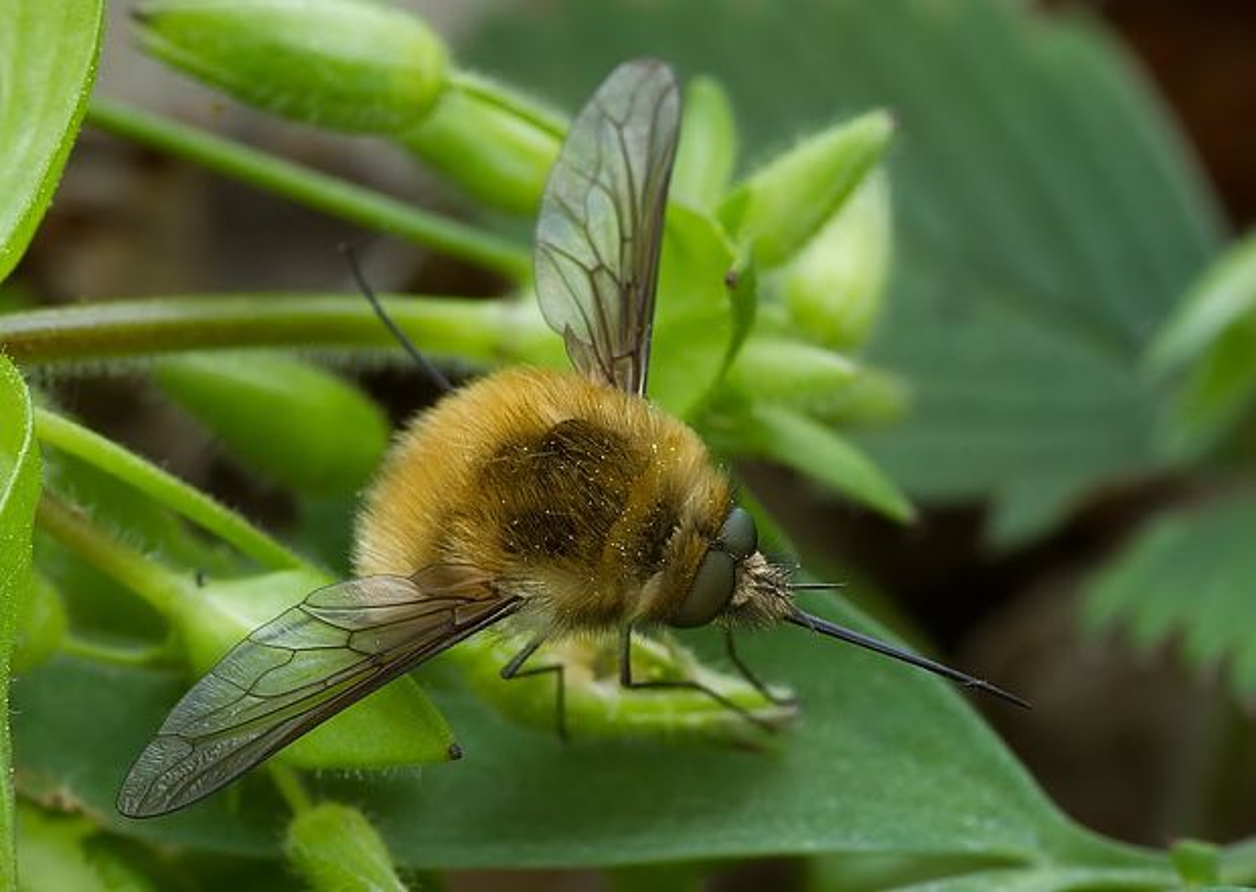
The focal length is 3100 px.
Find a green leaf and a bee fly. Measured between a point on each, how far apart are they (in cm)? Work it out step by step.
Green leaf: at (657, 793), depth ~ 7.8 cm
Bee fly: at (519, 493), depth ~ 7.0 cm
Offset in the image plane ~ 0.8 cm
Depth offset = 7.8 - 7.0 = 0.8 cm
Straight-line distance = sqrt(offset in the image plane**2 + depth offset**2) = sqrt(0.8**2 + 0.8**2) = 1.1 cm
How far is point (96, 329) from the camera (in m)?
0.079
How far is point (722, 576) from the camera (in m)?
0.072
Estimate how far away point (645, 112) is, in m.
0.079
